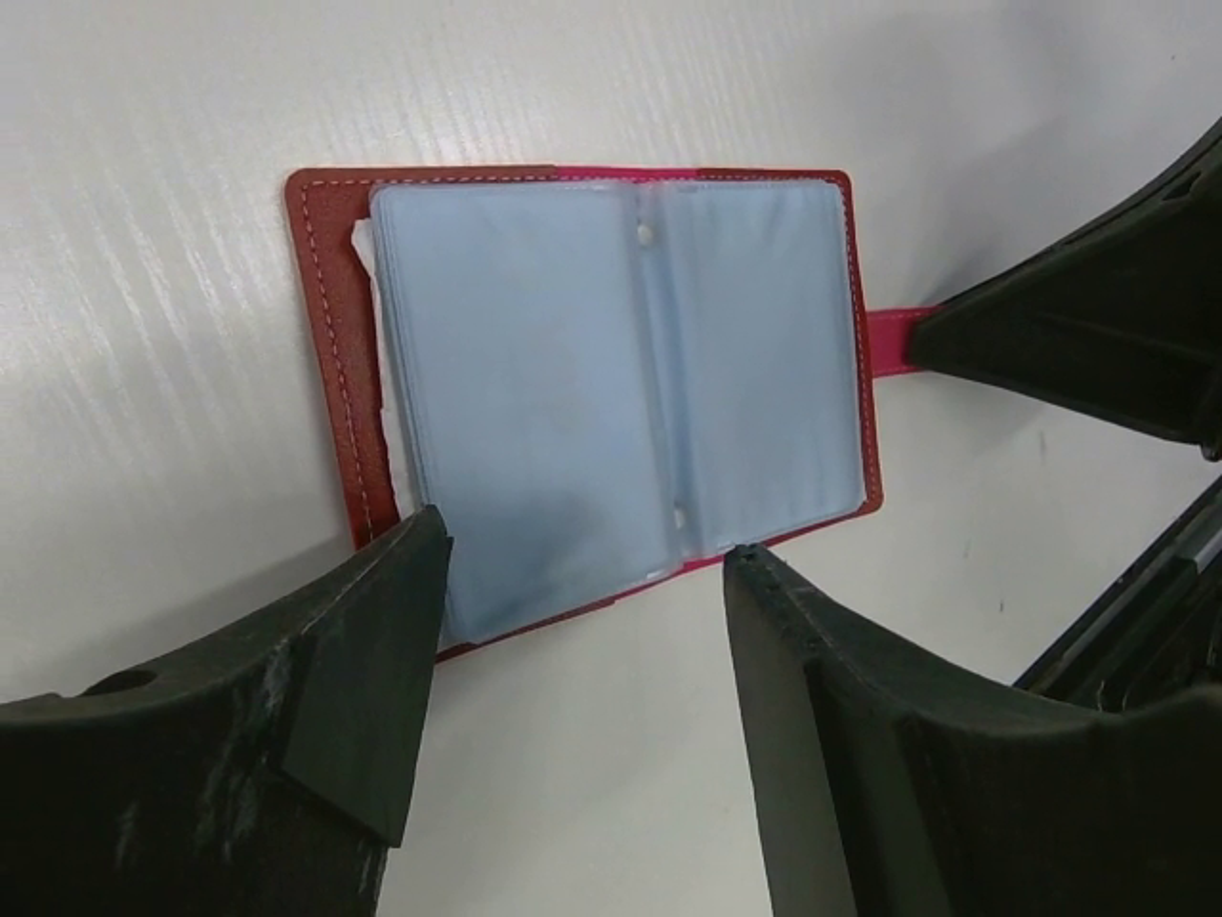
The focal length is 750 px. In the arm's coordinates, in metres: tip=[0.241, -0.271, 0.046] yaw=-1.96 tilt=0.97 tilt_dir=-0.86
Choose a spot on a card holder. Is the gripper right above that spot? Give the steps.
Card holder: pixel (625, 354)
Spot straight below the gripper: (529, 546)
Gap right in the picture ≈ 0.023 m
Gap up in the picture ≈ 0.043 m
Picture right, in the arm's axes = (cos(yaw), sin(yaw)) = (cos(-1.96), sin(-1.96)) = (-0.379, -0.925)
Picture up, in the arm's axes = (-sin(yaw), cos(yaw)) = (0.925, -0.379)
Move = gap right × picture right + gap up × picture up = 0.023 × (-0.379, -0.925) + 0.043 × (0.925, -0.379) = (0.031, -0.038) m
Goal = tip + move = (0.241, -0.271) + (0.031, -0.038) = (0.272, -0.309) m
Distance to move = √(0.031² + (-0.038)²) = 0.049 m
Lined up (within 0.02 m)? 0.049 ≥ 0.02, so no
